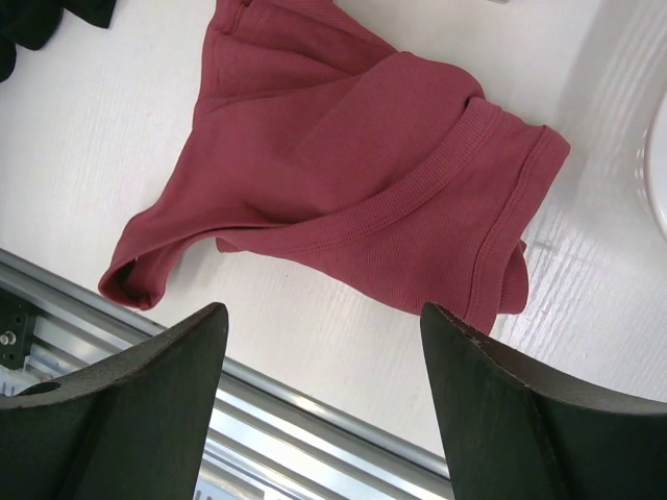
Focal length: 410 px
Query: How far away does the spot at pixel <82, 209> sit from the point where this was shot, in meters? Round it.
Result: Estimated at 0.36 m.
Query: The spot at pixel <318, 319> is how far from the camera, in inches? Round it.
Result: Somewhere near 12 in.
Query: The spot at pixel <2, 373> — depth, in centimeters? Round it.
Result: The spot at pixel <2, 373> sits about 41 cm away.
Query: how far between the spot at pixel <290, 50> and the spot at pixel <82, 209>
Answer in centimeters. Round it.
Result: Just about 23 cm.
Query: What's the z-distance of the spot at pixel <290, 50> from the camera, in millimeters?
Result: That's 277 mm.
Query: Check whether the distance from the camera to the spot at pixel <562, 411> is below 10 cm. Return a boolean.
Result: True
